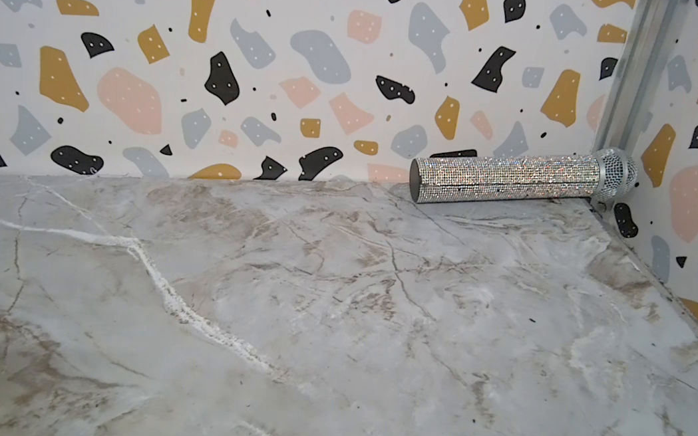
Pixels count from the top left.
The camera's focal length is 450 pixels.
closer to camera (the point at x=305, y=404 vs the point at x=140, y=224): The point at x=305, y=404
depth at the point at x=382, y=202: 0.431 m
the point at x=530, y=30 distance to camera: 0.447 m
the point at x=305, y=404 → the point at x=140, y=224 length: 0.231 m
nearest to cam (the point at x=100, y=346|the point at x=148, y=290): The point at x=100, y=346
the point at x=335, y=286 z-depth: 0.321 m
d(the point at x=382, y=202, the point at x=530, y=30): 0.212 m
